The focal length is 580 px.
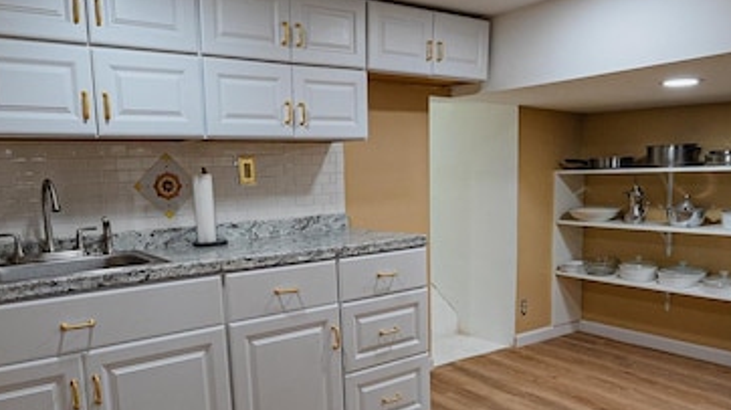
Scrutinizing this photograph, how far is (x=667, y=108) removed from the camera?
12.7 feet

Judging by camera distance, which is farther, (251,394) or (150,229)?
(150,229)

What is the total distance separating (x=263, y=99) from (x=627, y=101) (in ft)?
7.91

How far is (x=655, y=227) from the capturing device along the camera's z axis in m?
3.63

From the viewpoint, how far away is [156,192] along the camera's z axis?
260 centimetres

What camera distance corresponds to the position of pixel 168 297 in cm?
198

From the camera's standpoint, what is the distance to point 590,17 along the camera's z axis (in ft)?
8.74

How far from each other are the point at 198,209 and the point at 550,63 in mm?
1795

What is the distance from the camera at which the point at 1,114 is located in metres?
2.02

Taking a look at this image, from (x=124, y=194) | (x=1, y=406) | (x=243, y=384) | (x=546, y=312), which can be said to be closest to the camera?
(x=1, y=406)

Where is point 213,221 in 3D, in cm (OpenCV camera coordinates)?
(-66, 8, 256)

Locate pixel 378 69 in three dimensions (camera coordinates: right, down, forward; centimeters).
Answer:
(7, -64, 285)

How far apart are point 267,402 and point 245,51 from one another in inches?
55.6

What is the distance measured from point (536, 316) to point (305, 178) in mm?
2162

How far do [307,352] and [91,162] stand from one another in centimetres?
118

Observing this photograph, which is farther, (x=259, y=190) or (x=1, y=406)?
(x=259, y=190)

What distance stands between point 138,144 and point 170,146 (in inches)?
5.3

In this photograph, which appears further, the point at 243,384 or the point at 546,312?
the point at 546,312

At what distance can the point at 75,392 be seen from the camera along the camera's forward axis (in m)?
1.82

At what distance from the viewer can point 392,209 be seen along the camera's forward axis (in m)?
3.38

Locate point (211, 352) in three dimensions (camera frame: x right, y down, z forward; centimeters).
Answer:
(-55, 53, 207)

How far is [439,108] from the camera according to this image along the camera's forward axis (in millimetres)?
4505

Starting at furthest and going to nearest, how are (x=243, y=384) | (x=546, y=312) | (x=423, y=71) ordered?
(x=546, y=312) > (x=423, y=71) > (x=243, y=384)
